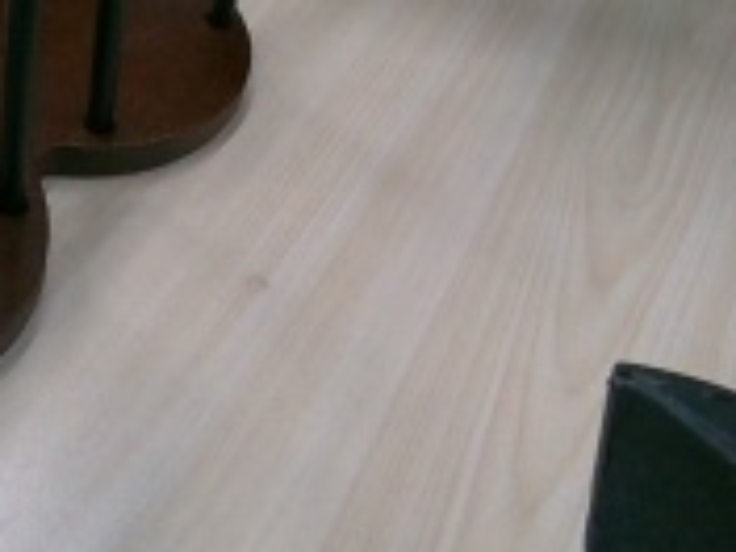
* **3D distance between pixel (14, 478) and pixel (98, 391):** 2.9 cm.
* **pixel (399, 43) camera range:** 32.1 cm.
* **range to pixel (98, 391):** 19.2 cm.
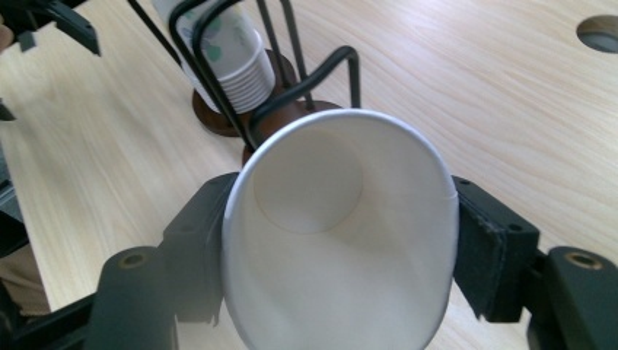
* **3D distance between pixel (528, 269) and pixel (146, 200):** 28.9 cm.
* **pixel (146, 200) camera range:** 28.3 cm.
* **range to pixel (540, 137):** 24.6 cm.
